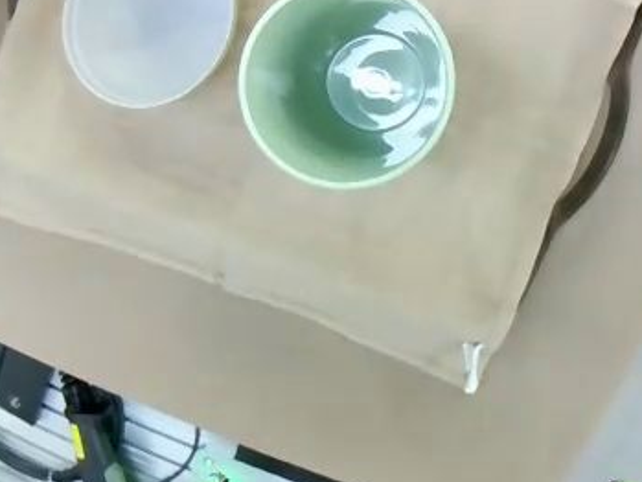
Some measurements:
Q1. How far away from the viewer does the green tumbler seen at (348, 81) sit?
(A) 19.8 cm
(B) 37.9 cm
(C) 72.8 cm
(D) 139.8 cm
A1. (B) 37.9 cm

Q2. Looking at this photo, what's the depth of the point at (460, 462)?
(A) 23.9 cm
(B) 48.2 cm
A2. (B) 48.2 cm

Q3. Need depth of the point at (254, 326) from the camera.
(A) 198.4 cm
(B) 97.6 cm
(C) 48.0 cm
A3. (C) 48.0 cm

